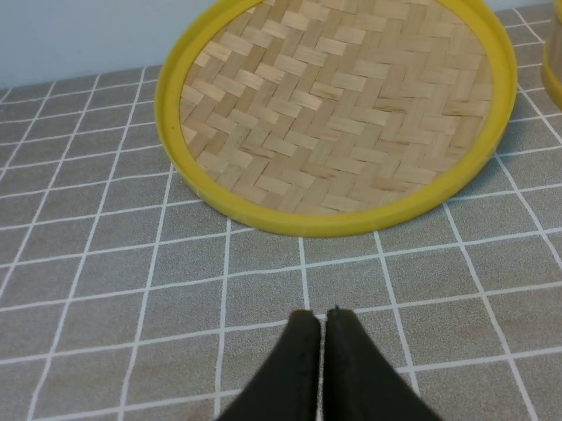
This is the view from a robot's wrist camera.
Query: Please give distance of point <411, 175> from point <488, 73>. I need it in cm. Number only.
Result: 10.2
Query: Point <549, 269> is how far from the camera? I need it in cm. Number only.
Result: 28.8
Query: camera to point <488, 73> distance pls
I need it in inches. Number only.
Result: 14.8
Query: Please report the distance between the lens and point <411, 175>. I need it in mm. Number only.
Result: 349
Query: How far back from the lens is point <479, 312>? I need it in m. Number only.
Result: 0.274
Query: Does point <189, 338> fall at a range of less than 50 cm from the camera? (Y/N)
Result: Y
